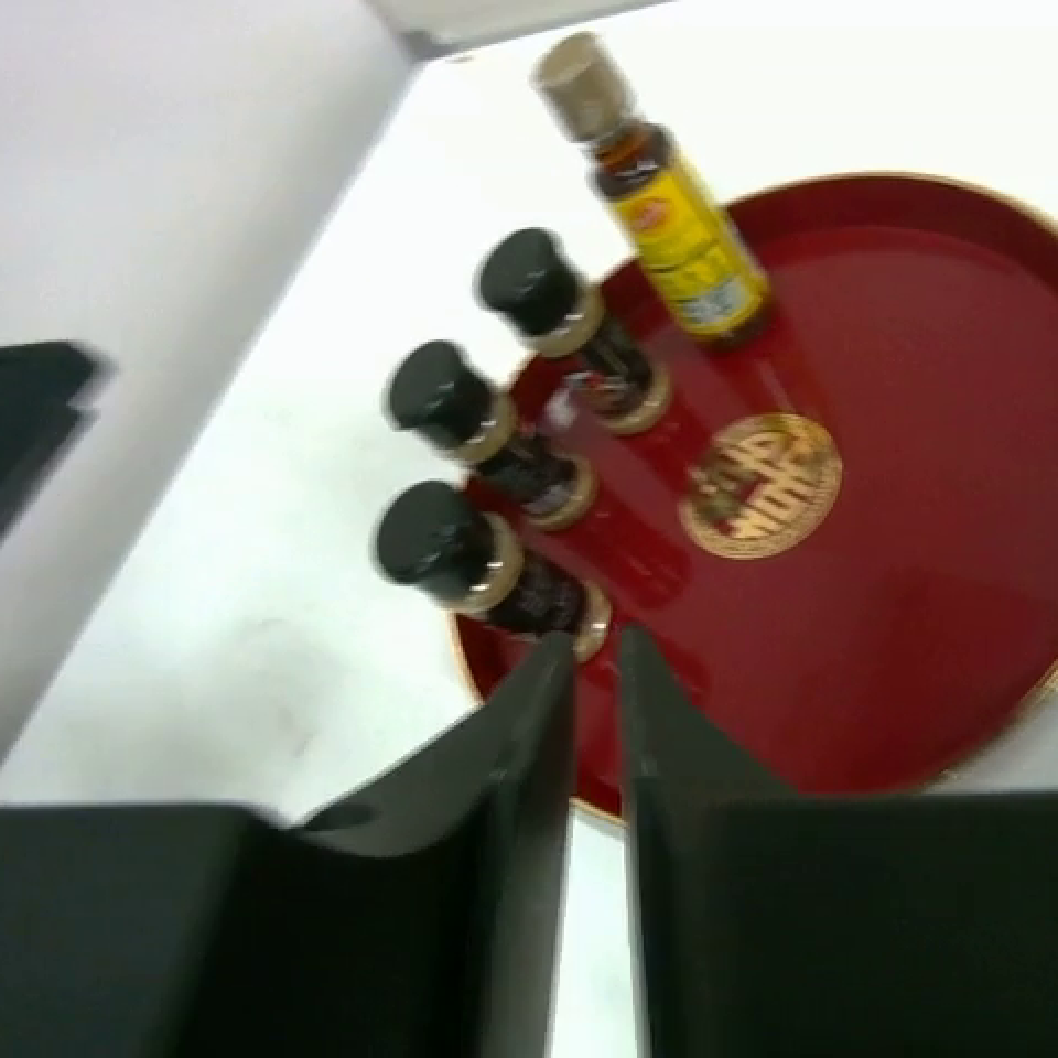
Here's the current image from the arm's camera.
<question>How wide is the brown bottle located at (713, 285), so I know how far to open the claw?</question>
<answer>Width-wise, the brown bottle located at (713, 285) comes in at 34 mm.</answer>
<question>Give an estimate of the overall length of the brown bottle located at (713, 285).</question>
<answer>A ruler laid along the brown bottle located at (713, 285) would read about 148 mm.</answer>
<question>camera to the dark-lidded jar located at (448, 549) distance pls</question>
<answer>From the viewpoint of this photo, the dark-lidded jar located at (448, 549) is 303 mm away.</answer>
